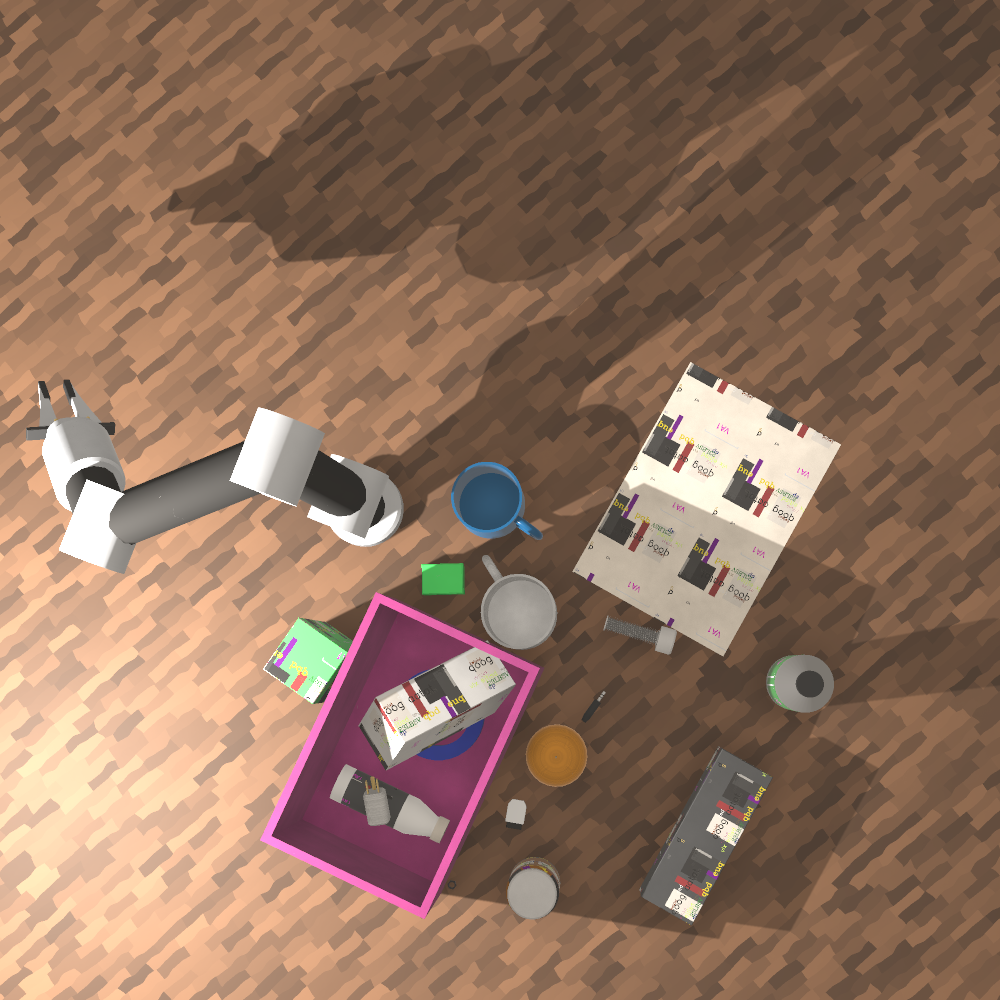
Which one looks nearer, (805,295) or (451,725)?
(451,725)

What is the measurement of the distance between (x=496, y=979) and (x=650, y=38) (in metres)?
1.176

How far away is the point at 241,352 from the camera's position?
226.8 centimetres

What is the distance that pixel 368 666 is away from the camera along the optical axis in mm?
2172

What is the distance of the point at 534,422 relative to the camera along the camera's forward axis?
2242 millimetres

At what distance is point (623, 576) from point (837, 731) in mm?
318

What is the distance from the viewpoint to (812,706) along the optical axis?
206.8 centimetres

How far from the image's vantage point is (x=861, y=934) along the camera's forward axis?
7.111ft

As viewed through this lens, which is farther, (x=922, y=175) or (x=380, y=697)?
(x=922, y=175)

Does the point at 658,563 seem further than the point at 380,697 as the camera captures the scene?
Yes

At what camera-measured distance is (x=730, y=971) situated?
217.1cm

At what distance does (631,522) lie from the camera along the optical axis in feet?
7.299

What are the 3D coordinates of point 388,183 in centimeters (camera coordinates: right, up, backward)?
(-14.0, 39.7, -227.8)

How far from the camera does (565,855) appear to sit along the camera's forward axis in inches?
86.32

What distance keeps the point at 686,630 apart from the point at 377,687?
38.3cm

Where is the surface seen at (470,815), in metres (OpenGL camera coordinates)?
(-0.032, -0.345, -1.984)

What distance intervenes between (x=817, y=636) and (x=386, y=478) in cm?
56.5
